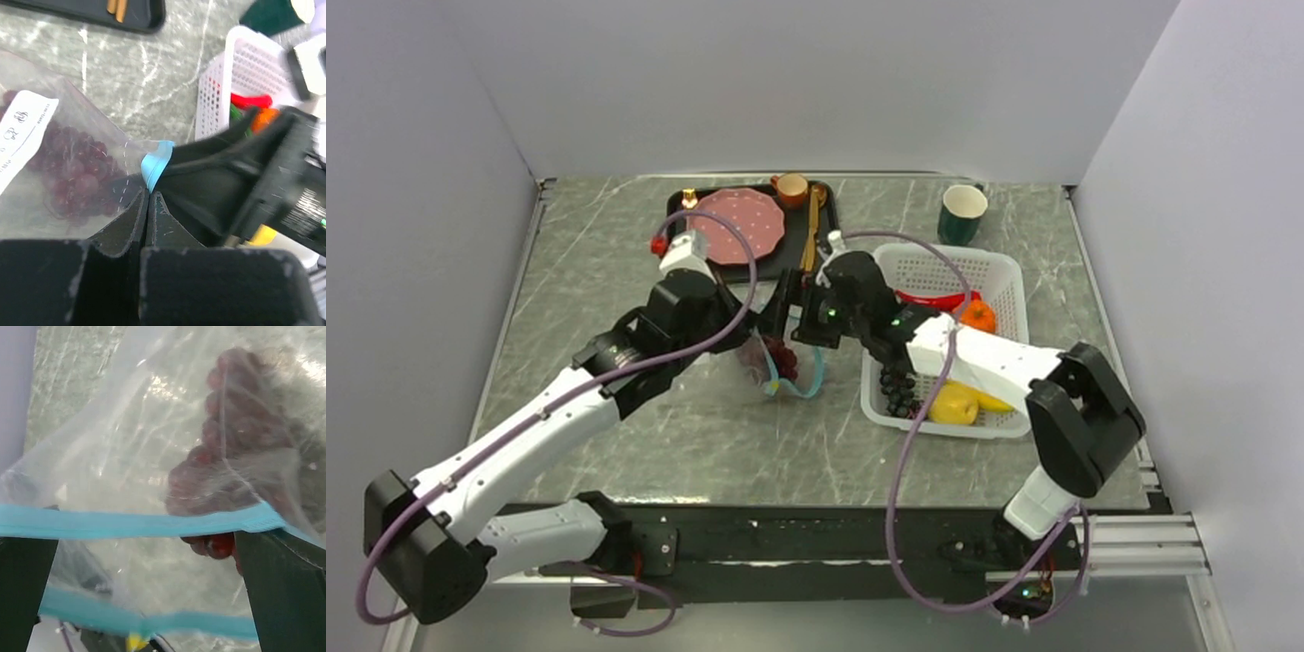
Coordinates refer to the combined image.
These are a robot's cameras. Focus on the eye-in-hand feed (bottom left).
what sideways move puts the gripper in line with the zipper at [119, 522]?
0.008 m to the left

